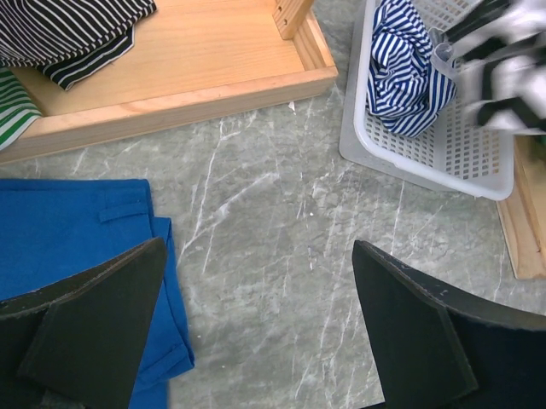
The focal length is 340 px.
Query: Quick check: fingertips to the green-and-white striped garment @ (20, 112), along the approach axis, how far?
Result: 180 mm
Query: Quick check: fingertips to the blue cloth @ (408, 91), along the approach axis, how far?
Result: 356 mm
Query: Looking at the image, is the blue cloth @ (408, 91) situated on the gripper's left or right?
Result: Right
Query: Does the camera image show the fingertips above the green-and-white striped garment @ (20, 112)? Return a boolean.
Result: False
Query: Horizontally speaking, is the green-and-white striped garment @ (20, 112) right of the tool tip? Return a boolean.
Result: False
